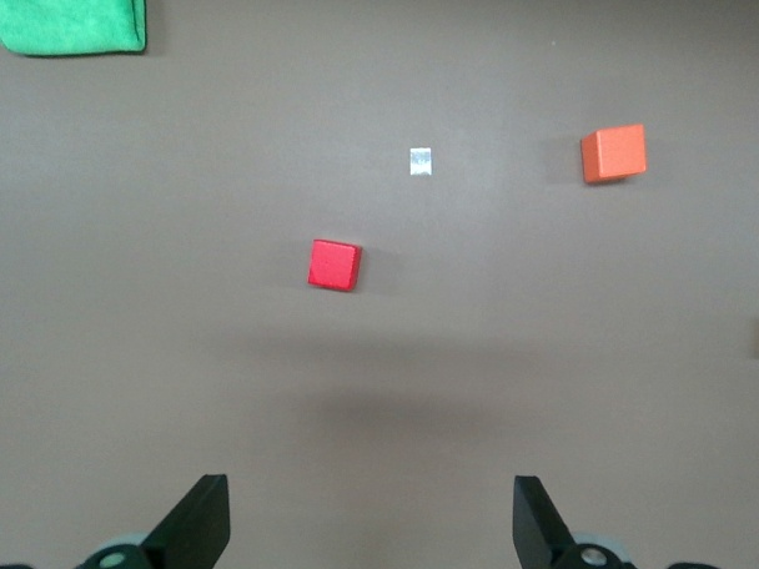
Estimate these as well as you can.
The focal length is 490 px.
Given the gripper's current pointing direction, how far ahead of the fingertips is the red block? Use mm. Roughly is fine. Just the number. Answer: 370
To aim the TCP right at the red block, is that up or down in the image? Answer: up
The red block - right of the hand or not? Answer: nope
